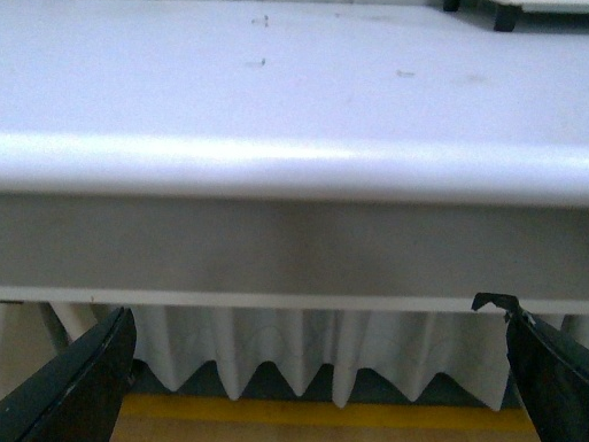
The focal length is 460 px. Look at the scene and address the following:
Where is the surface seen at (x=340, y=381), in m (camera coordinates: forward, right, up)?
(0.918, 0.090, -0.319)

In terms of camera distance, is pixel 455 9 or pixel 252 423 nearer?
pixel 455 9

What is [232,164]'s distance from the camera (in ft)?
0.72

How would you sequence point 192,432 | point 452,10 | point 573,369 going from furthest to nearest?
point 192,432 > point 452,10 > point 573,369

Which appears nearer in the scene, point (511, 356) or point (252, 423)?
point (511, 356)

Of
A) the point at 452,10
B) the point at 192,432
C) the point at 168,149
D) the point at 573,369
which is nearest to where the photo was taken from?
the point at 573,369

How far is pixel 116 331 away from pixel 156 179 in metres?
0.14

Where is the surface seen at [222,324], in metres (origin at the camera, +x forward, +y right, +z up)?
(0.862, -0.137, -0.195)

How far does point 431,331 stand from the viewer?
86.9 centimetres

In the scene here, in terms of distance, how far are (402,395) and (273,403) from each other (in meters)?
0.26

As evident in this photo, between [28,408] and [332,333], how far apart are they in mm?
867

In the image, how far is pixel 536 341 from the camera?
0.09m

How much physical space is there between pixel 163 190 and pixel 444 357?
82.6 centimetres

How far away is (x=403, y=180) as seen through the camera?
223 mm

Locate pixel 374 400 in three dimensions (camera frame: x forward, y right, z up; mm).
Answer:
(939, 162, -362)

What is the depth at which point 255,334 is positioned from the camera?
90.5 cm

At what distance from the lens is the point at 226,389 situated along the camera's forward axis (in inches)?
36.32

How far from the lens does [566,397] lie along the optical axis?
84mm

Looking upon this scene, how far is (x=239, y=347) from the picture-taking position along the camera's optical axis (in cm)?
89.9

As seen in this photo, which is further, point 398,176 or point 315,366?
point 315,366

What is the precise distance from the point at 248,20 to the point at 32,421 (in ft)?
1.64

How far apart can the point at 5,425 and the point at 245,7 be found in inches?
22.81

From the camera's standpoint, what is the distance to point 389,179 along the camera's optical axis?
0.22 m
